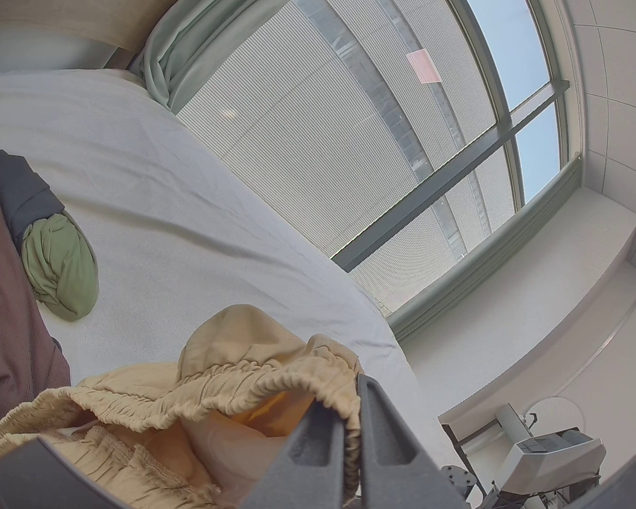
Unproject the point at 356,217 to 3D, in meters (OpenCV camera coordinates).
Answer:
(0.249, -0.245, 1.447)

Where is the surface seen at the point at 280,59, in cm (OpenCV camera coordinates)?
(-20.4, -91.8, 87.2)

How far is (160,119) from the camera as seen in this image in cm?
68.9

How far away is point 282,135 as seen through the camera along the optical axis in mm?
1086

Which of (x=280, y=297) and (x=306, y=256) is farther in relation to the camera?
(x=306, y=256)

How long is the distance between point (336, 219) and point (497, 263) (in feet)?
5.00

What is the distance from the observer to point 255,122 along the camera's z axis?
1021 millimetres

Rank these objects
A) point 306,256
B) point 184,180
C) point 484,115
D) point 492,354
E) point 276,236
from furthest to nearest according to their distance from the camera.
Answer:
point 492,354
point 484,115
point 306,256
point 276,236
point 184,180

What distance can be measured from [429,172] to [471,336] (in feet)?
4.51

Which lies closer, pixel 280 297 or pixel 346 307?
pixel 280 297

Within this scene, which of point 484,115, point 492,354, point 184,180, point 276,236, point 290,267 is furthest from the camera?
point 492,354

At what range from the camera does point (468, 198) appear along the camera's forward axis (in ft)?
4.63

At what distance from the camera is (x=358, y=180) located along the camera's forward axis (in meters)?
1.31

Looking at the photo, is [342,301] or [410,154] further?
[410,154]

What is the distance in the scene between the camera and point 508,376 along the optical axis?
4.303 feet

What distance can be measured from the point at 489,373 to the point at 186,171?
2.18 metres

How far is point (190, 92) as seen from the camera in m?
0.82

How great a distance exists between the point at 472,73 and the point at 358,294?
1.63 meters

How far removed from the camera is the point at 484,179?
1346mm

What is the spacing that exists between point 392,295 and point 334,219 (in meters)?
0.81

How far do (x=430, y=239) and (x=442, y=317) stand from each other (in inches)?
31.81

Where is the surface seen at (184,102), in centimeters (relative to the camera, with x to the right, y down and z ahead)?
(-62.2, -68.3, 84.2)

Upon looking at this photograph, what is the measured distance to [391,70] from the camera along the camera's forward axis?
3.192 ft
